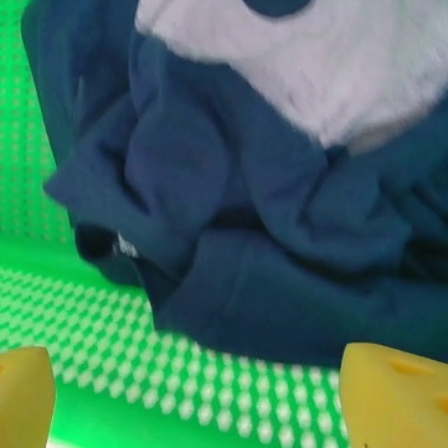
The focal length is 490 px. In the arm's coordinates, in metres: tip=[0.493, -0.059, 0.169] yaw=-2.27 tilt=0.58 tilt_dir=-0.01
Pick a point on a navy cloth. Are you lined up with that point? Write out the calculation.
Navy cloth: at (273, 246)
Where the gripper would land: (294, 273)
Gap right in the image ≈ -0.008 m
Gap up in the image ≈ 0.009 m
Image right, in the arm's axes = (cos(yaw), sin(yaw)) = (cos(-2.27), sin(-2.27)) = (-0.644, -0.765)
Image up, in the arm's axes = (-sin(yaw), cos(yaw)) = (0.765, -0.644)
Move = gap right × image right + gap up × image up = -0.008 × (-0.644, -0.765) + 0.009 × (0.765, -0.644) = (0.012, 0.000) m
Goal = tip + move = (0.493, -0.059) + (0.012, 0.000) = (0.505, -0.059) m
Distance to move = √(0.012² + 0.000²) = 0.012 m
Lined up (within 0.02 m)? 0.012 < 0.02, so yes
